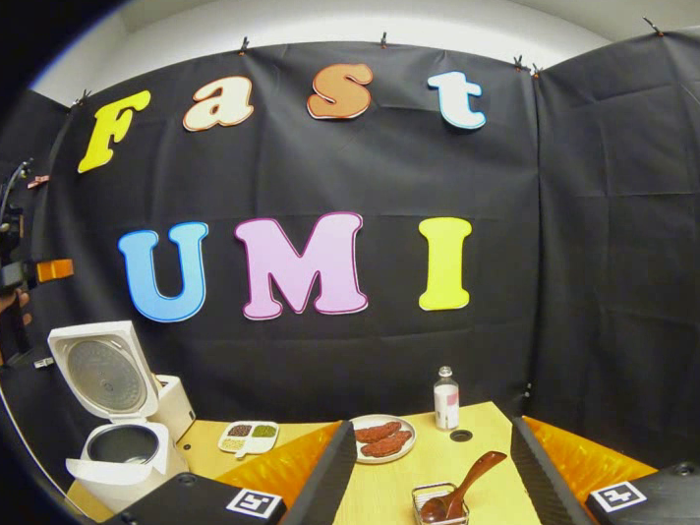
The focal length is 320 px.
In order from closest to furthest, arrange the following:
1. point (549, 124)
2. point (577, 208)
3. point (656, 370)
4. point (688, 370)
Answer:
point (688, 370), point (656, 370), point (577, 208), point (549, 124)

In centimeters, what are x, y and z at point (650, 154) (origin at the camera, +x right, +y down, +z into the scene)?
(87.8, -42.0, 58.1)

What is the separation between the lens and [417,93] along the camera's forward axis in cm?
97.1

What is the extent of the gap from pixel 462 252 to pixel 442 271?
101 mm

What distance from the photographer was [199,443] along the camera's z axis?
2.146 ft

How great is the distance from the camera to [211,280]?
870mm

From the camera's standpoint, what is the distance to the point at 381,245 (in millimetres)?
904

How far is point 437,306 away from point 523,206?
52.4cm

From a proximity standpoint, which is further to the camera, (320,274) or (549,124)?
(549,124)

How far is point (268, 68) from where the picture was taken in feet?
2.931

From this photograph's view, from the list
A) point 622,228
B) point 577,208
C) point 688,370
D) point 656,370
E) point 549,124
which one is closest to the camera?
point 688,370

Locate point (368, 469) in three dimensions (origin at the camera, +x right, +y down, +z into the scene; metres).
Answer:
(0.008, 0.490, 0.533)

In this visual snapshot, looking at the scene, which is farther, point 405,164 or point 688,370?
point 405,164

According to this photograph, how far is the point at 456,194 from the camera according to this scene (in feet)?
3.112

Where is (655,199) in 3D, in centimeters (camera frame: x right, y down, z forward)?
(85.8, -24.4, 57.5)

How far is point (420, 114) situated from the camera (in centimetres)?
96.3

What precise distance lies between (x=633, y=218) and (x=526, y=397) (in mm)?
814

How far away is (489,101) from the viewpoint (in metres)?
1.021

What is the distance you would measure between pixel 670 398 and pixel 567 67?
1.526m

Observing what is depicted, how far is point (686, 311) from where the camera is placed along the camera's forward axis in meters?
0.447

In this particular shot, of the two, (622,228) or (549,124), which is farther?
(549,124)

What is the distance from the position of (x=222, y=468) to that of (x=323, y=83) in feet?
4.232

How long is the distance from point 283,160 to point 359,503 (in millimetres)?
975
